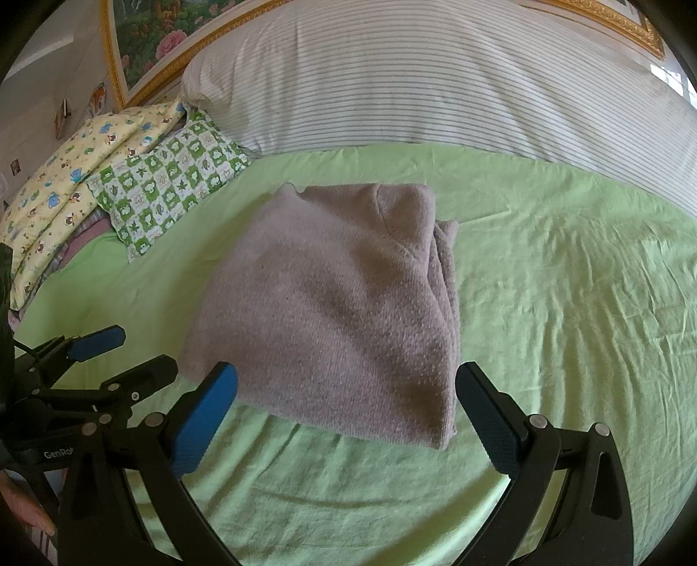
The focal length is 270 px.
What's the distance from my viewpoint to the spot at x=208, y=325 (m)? 0.186 meters.
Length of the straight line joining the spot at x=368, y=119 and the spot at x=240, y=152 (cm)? 30.3 centimeters.
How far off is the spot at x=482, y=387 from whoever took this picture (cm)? 8.3 centimeters.
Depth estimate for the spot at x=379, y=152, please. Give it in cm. 40.3 centimeters.
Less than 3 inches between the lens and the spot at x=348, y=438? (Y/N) N.
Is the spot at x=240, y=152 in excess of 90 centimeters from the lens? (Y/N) N.
